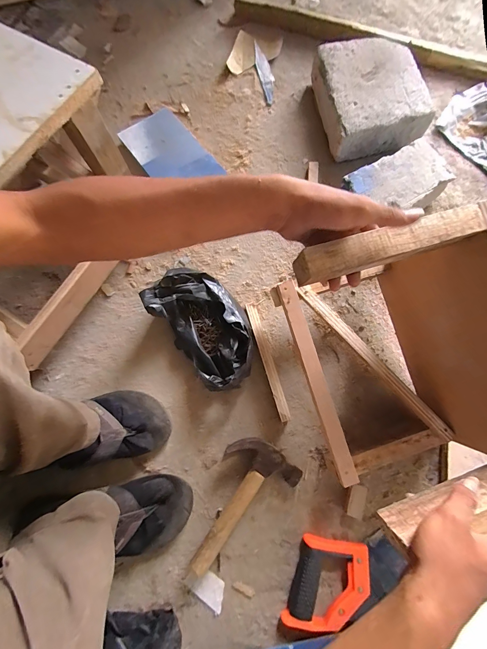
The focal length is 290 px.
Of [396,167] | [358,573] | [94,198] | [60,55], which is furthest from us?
[396,167]

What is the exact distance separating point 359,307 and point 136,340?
43.9 centimetres

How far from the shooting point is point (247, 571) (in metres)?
0.47

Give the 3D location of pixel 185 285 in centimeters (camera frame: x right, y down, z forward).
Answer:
(-10.2, -6.8, 50.3)

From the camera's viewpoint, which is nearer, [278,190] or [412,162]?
[278,190]

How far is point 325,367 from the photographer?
53.0 cm

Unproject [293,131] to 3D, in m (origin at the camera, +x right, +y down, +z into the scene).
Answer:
(0.115, -0.447, 0.663)

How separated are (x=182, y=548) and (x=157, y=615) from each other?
9.6 centimetres

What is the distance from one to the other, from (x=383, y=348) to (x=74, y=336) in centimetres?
59.0

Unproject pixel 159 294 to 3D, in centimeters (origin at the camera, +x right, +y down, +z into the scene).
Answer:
(-14.4, -5.2, 49.1)

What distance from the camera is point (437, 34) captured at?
724 mm

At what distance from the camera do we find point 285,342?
1.794 ft

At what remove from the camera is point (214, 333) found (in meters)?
0.54

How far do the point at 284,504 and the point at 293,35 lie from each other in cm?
101.8

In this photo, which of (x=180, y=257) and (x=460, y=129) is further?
(x=460, y=129)

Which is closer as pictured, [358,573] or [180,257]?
[358,573]

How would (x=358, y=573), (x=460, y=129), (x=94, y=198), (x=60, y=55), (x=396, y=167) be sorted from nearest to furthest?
(x=94, y=198) → (x=60, y=55) → (x=358, y=573) → (x=396, y=167) → (x=460, y=129)

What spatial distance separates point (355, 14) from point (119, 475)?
1.19 meters

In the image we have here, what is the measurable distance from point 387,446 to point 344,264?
1.061ft

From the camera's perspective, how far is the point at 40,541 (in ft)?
1.10

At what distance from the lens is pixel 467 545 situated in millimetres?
246

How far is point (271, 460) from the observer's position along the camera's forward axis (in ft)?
1.55

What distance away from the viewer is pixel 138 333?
55.2cm
